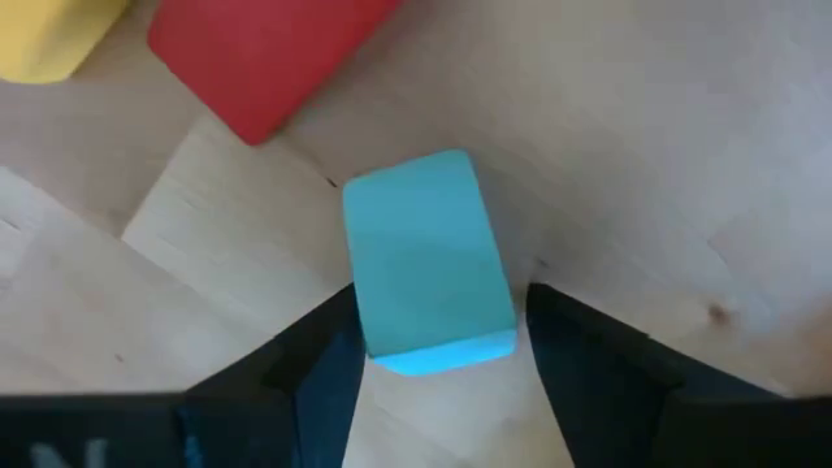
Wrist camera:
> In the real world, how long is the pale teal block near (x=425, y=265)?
2 inches
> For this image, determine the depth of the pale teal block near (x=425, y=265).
3 inches
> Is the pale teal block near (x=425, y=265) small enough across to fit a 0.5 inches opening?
no
